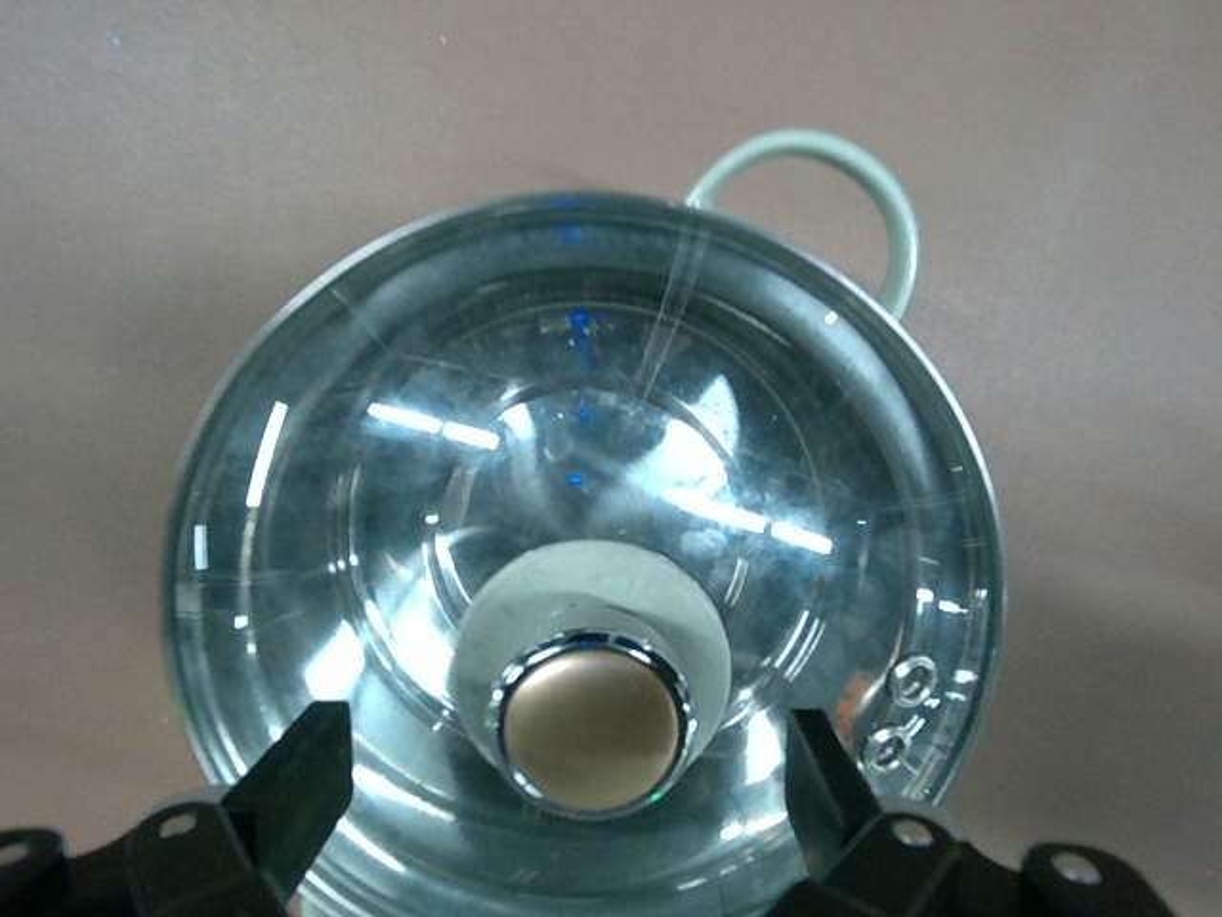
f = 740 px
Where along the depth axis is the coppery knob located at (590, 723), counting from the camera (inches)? 6.0
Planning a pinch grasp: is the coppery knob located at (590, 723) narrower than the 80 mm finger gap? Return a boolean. True
